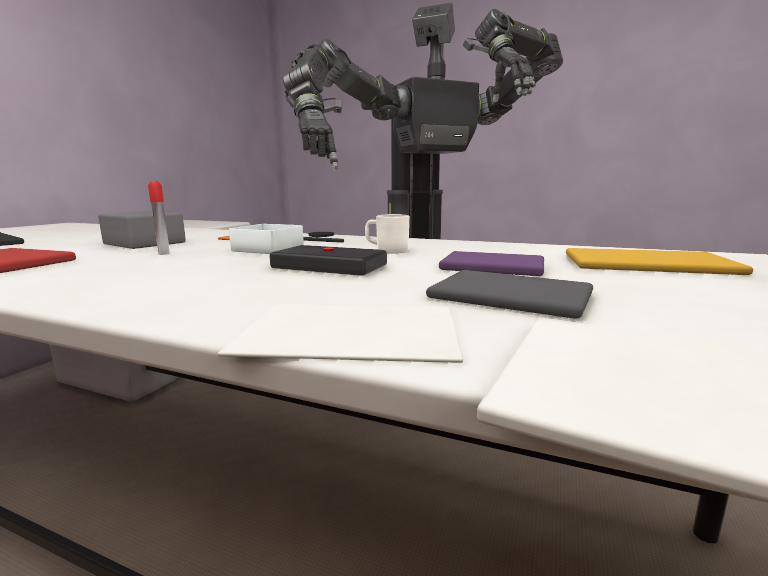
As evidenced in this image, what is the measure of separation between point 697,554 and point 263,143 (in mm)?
3713

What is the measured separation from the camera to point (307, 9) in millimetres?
3460

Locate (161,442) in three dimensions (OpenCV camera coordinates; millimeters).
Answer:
(-810, 563, 1525)

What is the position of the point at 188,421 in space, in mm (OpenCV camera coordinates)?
(-774, 529, 1659)

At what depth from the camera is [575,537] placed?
110.6cm

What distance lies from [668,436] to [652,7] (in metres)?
3.334

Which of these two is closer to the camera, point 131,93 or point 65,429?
point 65,429

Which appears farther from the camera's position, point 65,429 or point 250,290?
point 65,429

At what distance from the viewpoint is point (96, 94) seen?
7.637 feet

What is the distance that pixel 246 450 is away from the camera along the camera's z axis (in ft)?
4.842

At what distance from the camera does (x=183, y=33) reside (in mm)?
2807

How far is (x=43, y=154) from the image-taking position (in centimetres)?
211.7

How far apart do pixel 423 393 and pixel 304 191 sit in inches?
146.09

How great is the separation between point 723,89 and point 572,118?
846mm

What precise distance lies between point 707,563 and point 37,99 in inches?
124.39

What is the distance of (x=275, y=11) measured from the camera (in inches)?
140.62

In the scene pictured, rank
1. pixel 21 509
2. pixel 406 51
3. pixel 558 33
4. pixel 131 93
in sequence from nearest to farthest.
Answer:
1. pixel 21 509
2. pixel 131 93
3. pixel 558 33
4. pixel 406 51

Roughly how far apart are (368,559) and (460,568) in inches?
8.92

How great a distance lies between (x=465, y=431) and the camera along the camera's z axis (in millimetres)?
361

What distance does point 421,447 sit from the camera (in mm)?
1486

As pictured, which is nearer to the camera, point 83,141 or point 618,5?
point 83,141

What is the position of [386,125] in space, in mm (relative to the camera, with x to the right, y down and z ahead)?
(20, -1330, 3427)

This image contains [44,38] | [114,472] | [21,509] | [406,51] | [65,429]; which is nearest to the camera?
[21,509]
